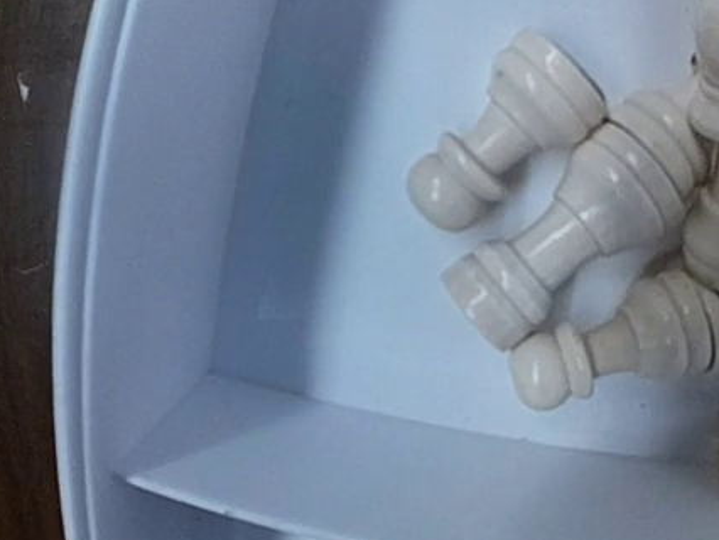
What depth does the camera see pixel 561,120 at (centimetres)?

6.6

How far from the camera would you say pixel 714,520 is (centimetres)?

6.9

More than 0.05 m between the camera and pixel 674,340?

yes

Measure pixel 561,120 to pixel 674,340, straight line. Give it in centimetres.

3.3

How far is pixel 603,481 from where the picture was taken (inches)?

3.1

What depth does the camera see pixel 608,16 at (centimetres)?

7.1

